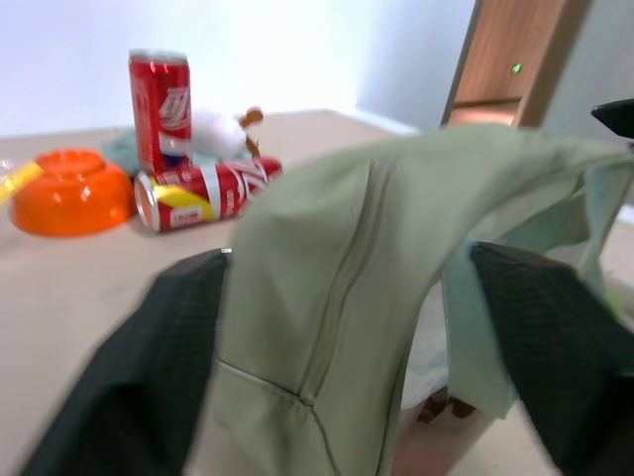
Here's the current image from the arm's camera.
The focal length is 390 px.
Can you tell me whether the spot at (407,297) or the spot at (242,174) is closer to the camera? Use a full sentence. From the camera's viewpoint, the closer of the spot at (407,297) and the spot at (242,174) is the spot at (407,297).
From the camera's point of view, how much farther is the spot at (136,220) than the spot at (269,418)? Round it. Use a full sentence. Taking the spot at (269,418) as the reference, the spot at (136,220) is farther away by 9 inches.
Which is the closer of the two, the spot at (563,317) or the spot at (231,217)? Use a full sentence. Of the spot at (563,317) and the spot at (231,217), the shallower in depth is the spot at (563,317).
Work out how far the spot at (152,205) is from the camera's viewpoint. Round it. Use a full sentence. The spot at (152,205) has a depth from the camera of 13 inches.
